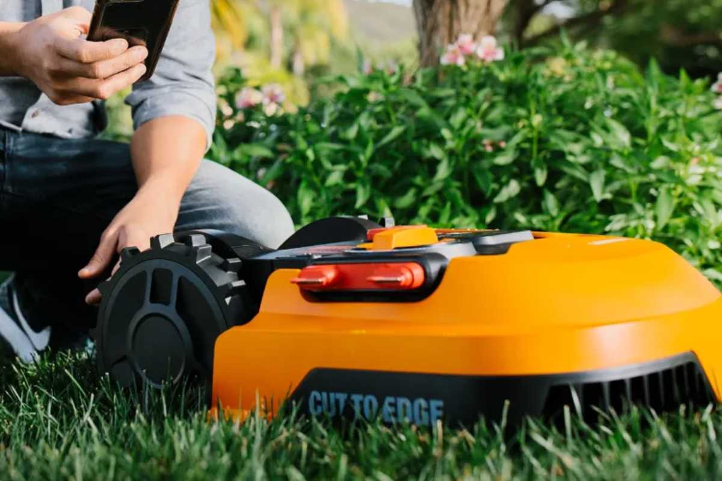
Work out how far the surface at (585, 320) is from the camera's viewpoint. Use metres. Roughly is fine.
1.03 m

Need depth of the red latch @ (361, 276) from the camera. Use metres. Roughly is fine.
1.07 m

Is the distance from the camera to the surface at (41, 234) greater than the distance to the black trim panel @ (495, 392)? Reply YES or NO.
YES

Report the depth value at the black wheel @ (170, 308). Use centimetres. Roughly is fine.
117 cm

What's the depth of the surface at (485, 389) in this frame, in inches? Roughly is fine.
40 in

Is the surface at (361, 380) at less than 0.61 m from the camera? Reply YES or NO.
NO

